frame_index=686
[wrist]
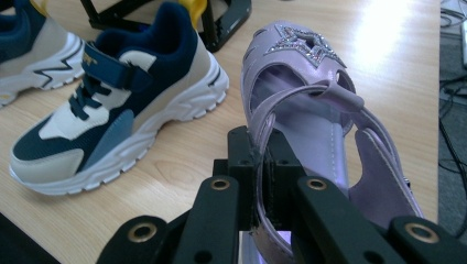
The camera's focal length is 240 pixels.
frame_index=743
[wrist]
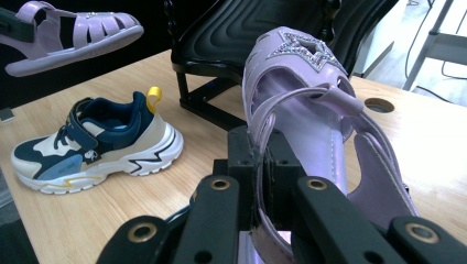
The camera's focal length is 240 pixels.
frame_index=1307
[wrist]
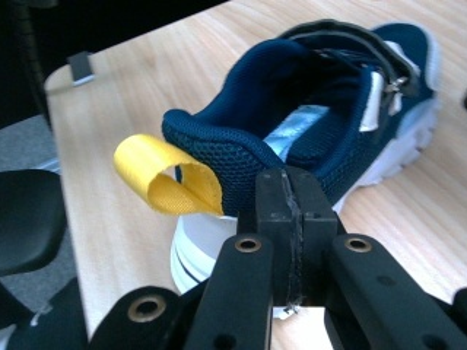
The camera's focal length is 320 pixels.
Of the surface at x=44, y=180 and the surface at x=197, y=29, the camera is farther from the surface at x=197, y=29.
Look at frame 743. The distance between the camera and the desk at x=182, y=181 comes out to 32 centimeters.
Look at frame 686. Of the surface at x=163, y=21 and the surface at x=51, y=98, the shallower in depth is the surface at x=163, y=21.
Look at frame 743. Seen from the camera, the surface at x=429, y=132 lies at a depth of 37 centimeters.
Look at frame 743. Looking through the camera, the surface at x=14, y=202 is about 31 centimeters away.
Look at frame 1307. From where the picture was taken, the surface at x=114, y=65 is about 32 centimeters away.
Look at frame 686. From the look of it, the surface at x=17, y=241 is 20 centimeters from the camera.
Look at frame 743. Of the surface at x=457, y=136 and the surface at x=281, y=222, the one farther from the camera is the surface at x=457, y=136.
